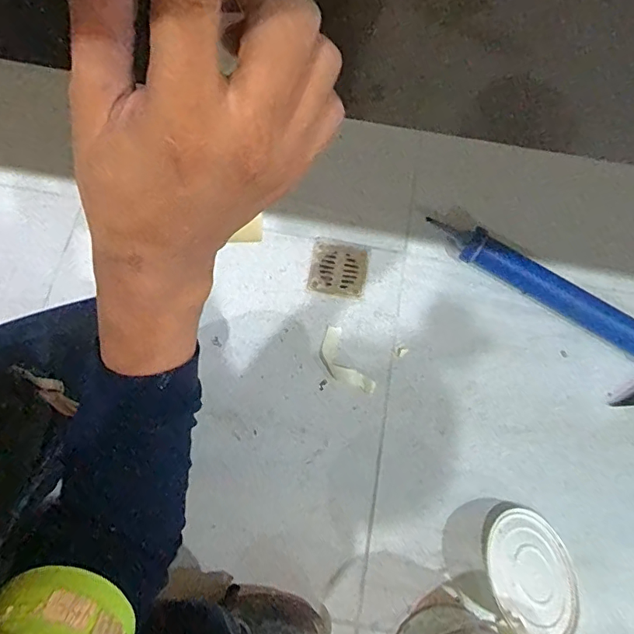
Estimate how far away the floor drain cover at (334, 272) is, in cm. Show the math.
Opposite edges: (310, 264), (367, 274)
Physical size: about 10.4 cm
Size in pixels = sqrt((367 - 310)^2 + (274 - 264)^2) = 58 px
Focal length: about 490 px
Distance = focal length * physical size / size in pixels = 490 * 10.4 / 58 = 87.9 cm
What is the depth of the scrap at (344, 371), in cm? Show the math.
Opposite edges: (328, 326), (369, 394)
Physical size: about 13.2 cm
Size in pixels = sqrt((369 - 328)^2 + (394 - 326)^2) = 79 px
Distance = focal length * physical size / size in pixels = 490 * 13.2 / 79 = 81.9 cm
